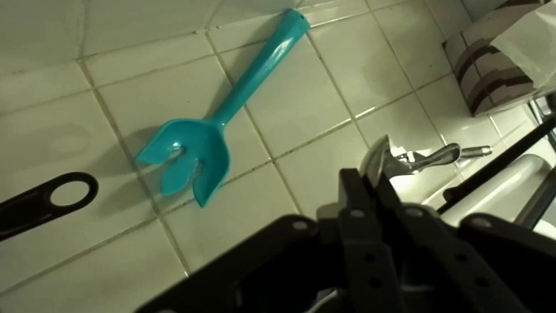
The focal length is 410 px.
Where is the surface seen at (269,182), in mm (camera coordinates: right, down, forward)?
(-8, 23, 364)

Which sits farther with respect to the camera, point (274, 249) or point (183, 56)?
point (183, 56)

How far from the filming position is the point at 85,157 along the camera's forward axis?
0.303 m

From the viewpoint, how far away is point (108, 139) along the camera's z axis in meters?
0.314

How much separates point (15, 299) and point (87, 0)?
0.629 ft

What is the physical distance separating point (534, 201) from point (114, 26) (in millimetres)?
370

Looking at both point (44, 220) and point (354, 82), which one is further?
point (354, 82)

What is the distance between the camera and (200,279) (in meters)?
0.098

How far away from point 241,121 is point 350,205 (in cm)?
24.7

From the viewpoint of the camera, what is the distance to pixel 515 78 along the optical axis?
0.465m

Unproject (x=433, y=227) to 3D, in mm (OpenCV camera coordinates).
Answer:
(45, 21, 118)

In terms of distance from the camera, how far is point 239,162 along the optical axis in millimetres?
357

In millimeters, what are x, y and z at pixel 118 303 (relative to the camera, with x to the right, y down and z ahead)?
(-109, 100, 286)

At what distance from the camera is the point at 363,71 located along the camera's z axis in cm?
45.9

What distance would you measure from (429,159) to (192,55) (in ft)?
0.926

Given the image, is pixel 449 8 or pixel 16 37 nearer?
pixel 16 37

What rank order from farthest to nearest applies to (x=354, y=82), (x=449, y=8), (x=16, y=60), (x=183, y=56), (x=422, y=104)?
1. (x=449, y=8)
2. (x=422, y=104)
3. (x=354, y=82)
4. (x=183, y=56)
5. (x=16, y=60)

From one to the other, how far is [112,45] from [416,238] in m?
0.294

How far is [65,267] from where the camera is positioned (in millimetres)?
278

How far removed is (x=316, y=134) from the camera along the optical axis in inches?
15.88

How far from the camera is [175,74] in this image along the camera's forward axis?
0.354 metres

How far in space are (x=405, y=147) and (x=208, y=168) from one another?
9.23 inches

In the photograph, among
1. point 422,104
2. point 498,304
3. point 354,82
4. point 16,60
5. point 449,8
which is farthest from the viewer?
point 449,8
